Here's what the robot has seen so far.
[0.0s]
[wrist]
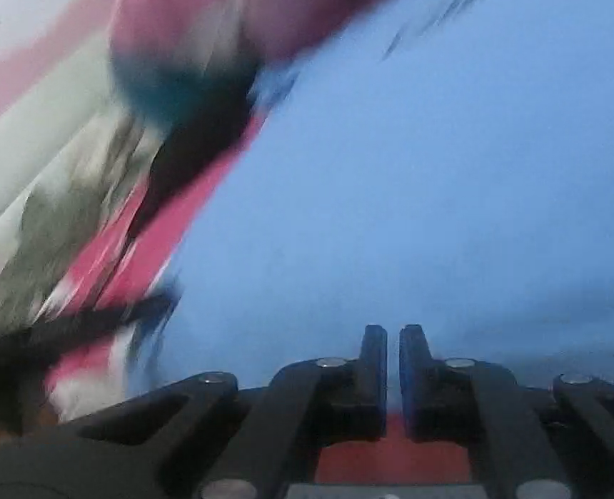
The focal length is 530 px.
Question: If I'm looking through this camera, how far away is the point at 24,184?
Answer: 1.30 meters.

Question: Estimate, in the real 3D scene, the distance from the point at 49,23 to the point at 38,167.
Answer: 0.54 meters.

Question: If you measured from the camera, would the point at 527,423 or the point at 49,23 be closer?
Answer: The point at 527,423.

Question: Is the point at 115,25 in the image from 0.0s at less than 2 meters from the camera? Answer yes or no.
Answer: Yes.

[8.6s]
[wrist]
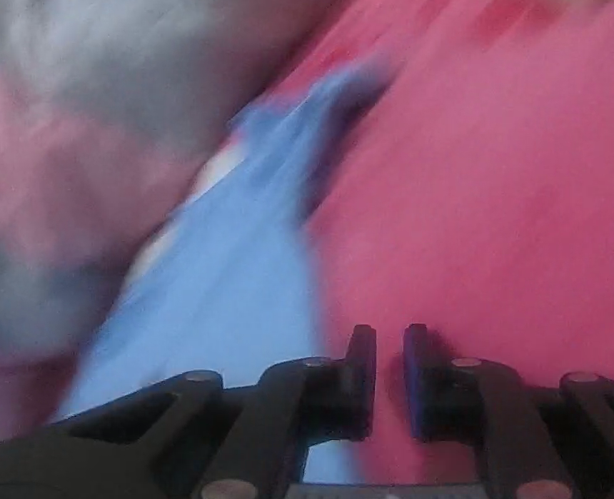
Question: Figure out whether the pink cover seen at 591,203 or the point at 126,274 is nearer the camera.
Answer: The pink cover seen at 591,203.

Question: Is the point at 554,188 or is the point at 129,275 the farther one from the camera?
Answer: The point at 129,275.

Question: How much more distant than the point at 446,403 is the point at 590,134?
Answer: 0.03 meters.

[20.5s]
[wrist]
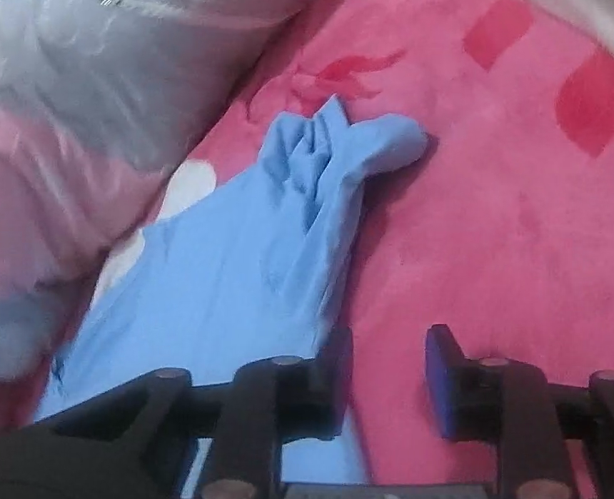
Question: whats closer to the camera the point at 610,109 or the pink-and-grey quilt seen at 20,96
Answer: The point at 610,109.

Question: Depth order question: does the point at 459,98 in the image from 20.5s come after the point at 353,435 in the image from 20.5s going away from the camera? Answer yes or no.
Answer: Yes.

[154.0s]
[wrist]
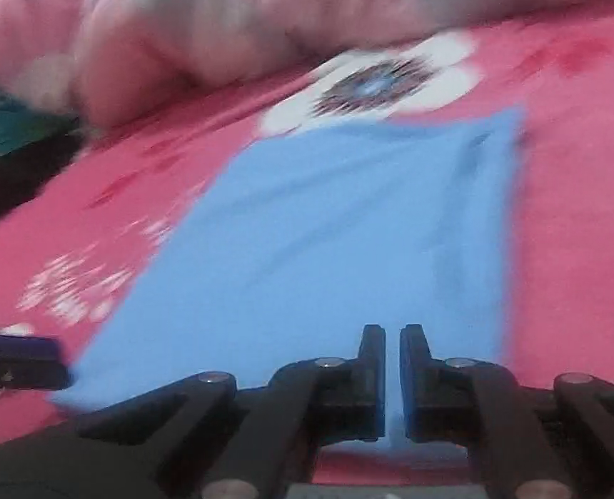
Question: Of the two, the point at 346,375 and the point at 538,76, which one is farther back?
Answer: The point at 538,76.

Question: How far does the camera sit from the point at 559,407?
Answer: 0.08 meters.

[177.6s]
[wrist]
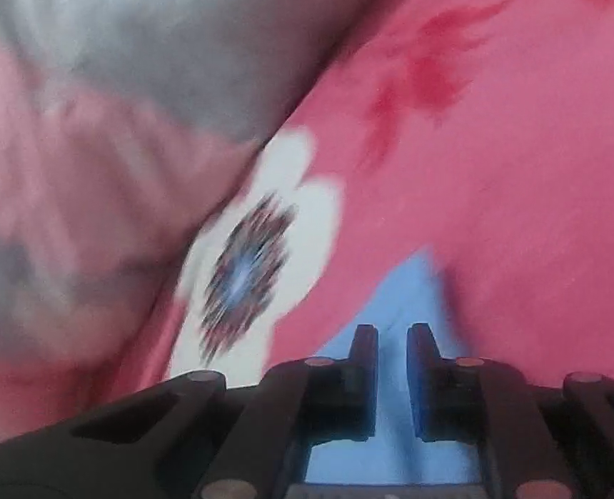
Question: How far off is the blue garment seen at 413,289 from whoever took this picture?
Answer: 0.21 meters.

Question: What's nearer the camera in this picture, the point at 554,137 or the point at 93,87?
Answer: The point at 554,137.

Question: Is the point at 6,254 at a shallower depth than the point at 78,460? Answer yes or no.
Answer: No.

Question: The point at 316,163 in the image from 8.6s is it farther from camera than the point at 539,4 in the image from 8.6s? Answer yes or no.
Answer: Yes.

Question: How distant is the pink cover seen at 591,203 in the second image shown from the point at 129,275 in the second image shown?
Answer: 0.53 meters.

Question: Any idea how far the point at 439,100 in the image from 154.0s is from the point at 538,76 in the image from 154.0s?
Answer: 0.10 meters.

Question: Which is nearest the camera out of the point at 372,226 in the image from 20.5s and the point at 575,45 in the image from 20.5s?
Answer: The point at 575,45 in the image from 20.5s.

